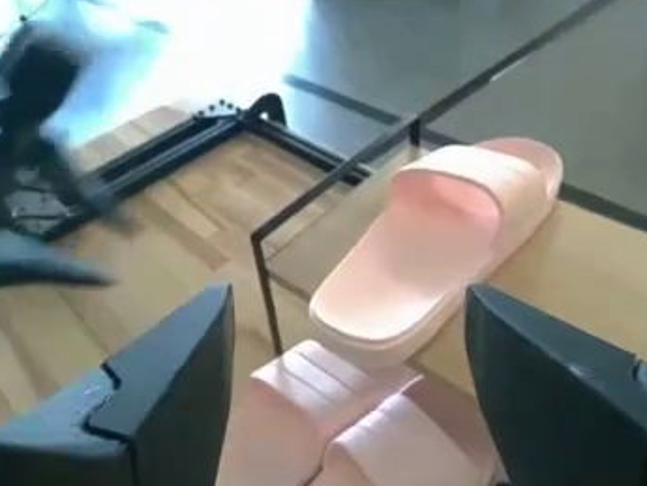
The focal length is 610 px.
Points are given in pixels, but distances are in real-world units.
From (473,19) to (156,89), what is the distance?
1682mm

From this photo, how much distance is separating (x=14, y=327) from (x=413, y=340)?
0.490 meters

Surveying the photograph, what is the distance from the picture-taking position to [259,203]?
0.779 meters

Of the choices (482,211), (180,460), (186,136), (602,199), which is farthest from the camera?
(602,199)

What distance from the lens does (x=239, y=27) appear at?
3.488 metres

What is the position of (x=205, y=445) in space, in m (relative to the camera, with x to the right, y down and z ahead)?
(-0.016, 0.027, 0.084)

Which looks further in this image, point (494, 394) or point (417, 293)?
point (417, 293)

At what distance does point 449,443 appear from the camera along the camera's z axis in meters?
0.449

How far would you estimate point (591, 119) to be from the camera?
7.850 ft

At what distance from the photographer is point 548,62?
2.751 metres

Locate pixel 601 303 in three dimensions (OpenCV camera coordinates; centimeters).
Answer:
(18.7, 4.0, 41.8)

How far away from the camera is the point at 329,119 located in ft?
8.664

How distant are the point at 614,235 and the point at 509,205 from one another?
104mm

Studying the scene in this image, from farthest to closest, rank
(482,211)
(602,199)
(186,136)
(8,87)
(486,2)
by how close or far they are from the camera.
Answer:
(486,2) > (602,199) > (186,136) > (482,211) > (8,87)

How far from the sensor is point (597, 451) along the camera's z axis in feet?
0.233

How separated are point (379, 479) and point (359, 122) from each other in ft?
7.455

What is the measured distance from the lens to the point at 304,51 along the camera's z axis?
3.140 meters

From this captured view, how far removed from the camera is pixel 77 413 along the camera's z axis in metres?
0.061

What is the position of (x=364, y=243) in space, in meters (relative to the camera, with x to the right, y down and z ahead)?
(0.030, -0.001, 0.449)

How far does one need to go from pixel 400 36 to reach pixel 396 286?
295.0cm

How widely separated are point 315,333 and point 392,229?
0.103 m

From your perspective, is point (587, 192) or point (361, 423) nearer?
point (361, 423)

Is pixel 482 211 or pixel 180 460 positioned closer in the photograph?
pixel 180 460
